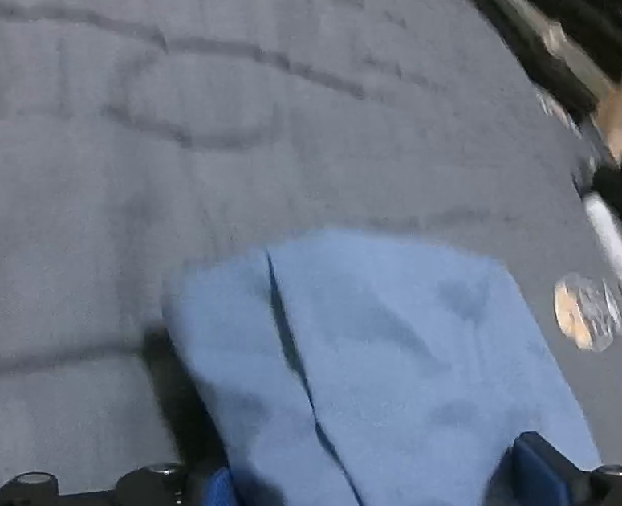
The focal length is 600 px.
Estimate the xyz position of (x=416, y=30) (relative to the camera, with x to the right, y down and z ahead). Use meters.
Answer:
(0.076, -0.169, 0.426)

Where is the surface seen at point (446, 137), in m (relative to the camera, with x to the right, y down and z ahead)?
(0.083, -0.072, 0.362)

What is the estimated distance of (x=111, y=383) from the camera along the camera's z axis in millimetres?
132

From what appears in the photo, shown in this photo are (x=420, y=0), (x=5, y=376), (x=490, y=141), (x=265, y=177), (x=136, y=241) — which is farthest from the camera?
(x=420, y=0)

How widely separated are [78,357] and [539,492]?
10.7 centimetres

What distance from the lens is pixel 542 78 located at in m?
0.635

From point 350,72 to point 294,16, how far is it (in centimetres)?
4.4

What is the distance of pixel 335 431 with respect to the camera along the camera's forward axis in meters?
0.110

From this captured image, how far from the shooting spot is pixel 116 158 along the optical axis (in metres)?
0.166

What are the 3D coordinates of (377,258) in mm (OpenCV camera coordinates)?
(14, 1, 129)

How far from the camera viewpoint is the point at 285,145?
0.786 feet

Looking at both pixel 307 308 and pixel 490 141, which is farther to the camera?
pixel 490 141

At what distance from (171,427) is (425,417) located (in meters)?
0.061

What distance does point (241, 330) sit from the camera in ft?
0.381

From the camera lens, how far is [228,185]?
20.0cm

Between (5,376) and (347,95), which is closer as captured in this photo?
(5,376)

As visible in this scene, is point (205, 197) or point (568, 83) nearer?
point (205, 197)

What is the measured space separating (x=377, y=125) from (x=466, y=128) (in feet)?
0.378

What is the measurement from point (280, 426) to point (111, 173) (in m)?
0.091

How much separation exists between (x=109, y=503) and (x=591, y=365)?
339mm

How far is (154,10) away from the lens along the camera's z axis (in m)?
0.215

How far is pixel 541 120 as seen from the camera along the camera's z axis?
1.821 feet

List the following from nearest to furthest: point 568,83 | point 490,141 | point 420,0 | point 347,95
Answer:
point 347,95 < point 490,141 < point 420,0 < point 568,83
